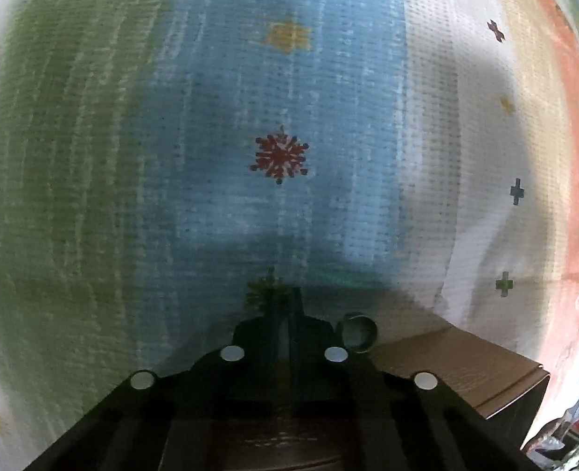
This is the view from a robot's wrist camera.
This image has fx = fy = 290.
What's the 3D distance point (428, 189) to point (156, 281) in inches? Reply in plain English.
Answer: distance from point (428, 189) to point (156, 281) is roughly 4.9 inches
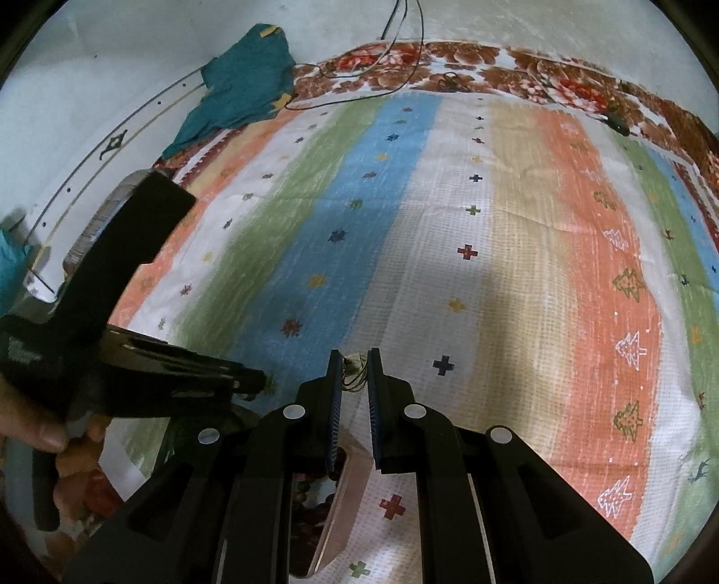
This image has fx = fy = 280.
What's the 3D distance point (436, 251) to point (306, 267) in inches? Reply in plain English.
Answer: distance from point (436, 251) to point (306, 267) is roughly 5.3 inches
